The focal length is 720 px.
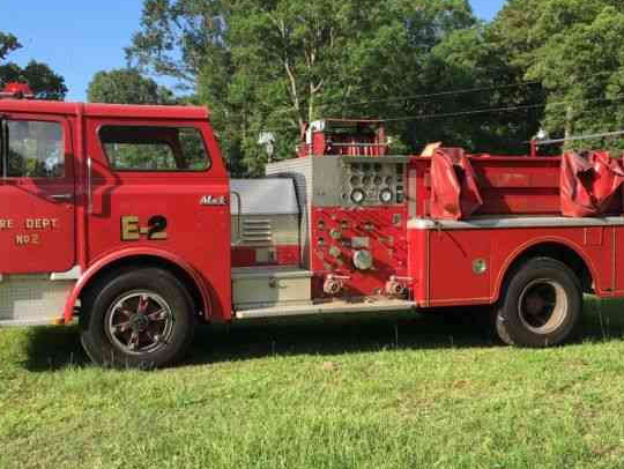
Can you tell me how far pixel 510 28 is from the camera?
53897mm

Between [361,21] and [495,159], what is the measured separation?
30.9m

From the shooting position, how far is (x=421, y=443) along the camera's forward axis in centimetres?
422

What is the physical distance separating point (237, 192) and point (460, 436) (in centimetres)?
347

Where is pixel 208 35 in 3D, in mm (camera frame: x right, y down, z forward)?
(-8630, -16608, 59919)

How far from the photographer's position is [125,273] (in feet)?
20.4

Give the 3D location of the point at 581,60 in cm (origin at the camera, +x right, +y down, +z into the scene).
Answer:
(1556, -1002, 4181)

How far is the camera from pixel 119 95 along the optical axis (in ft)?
214

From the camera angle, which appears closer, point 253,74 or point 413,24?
point 253,74

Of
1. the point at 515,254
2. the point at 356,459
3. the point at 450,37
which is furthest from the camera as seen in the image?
the point at 450,37

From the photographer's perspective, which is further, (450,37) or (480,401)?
(450,37)

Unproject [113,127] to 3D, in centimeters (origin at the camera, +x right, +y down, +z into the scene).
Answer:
(-175, -94, 631)

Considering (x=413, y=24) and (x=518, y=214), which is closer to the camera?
(x=518, y=214)

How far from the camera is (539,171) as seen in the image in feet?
24.8

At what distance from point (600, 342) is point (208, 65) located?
46319 mm

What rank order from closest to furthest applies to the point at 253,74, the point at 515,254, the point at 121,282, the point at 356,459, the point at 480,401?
the point at 356,459
the point at 480,401
the point at 121,282
the point at 515,254
the point at 253,74

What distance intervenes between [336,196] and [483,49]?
42568mm

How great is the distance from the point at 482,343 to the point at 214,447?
4.27 m

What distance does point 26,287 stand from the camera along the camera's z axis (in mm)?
6008

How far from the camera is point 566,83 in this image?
43.1 metres

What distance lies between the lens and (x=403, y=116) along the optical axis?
42.9 metres

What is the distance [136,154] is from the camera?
6.40m

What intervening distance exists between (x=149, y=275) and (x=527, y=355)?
3.63 metres
